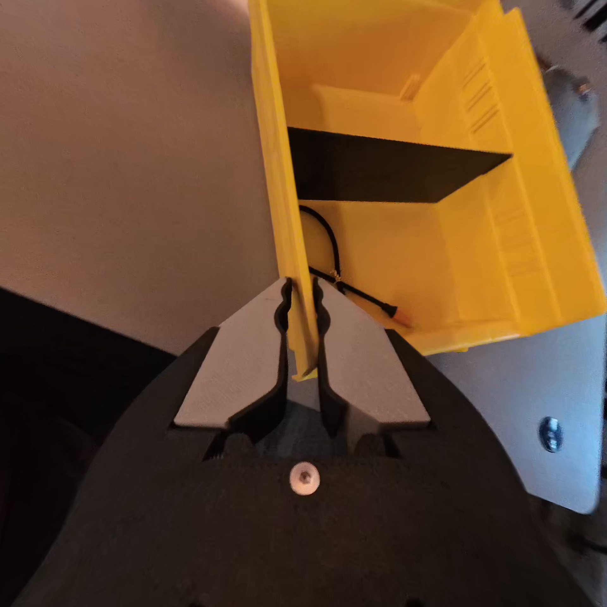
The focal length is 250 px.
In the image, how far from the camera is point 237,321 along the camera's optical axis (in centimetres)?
9.8

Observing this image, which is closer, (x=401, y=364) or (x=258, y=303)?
(x=401, y=364)

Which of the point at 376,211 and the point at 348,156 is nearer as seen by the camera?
the point at 348,156

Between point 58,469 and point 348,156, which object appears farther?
point 58,469

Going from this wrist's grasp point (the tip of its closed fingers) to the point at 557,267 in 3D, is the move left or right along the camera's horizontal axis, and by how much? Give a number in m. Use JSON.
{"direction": "right", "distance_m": 0.190}

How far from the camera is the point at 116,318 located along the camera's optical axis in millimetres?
182

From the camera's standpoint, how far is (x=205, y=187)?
0.711 ft

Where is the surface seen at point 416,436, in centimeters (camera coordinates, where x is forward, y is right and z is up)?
(6.1, 2.7, -3.2)

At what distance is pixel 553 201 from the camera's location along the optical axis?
18.9cm

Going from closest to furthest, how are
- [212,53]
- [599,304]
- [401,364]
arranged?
1. [401,364]
2. [599,304]
3. [212,53]

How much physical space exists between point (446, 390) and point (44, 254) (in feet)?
0.823

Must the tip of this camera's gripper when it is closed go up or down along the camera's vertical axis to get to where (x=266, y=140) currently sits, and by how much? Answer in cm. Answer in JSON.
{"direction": "up", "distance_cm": 10.6}

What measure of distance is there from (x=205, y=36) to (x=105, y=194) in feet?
0.610

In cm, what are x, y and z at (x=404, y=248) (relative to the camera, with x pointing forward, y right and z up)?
(25.3, 10.0, 5.5)

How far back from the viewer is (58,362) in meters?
0.272

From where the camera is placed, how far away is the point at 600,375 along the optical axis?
0.308 m

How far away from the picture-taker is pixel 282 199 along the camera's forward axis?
0.494 feet

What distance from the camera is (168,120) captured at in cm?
21.8

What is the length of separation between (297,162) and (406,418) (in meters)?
0.176

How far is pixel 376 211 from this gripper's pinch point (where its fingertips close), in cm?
14.3

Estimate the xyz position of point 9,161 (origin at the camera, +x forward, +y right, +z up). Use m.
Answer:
(0.181, -0.208, 0.101)

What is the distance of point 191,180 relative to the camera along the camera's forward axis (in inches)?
8.44

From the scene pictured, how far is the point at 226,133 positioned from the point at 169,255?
12.5 cm

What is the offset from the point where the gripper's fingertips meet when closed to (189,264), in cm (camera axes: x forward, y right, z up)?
(4.9, -9.0, 1.6)

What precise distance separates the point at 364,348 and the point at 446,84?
304 millimetres

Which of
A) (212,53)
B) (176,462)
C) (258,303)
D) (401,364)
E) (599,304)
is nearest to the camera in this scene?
(176,462)

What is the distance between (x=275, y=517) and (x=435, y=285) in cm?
25.8
